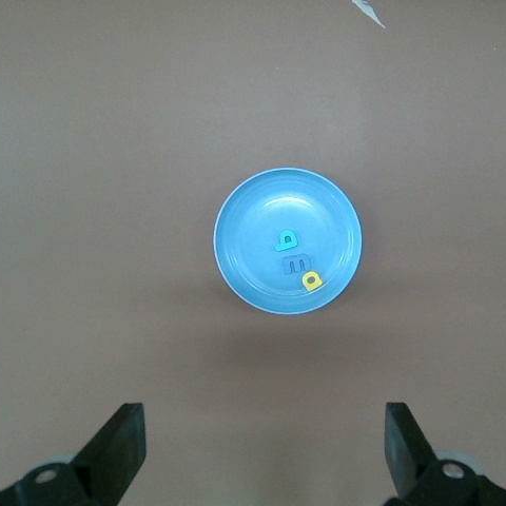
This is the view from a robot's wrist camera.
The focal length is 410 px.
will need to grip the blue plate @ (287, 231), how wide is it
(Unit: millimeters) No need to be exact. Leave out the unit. 196
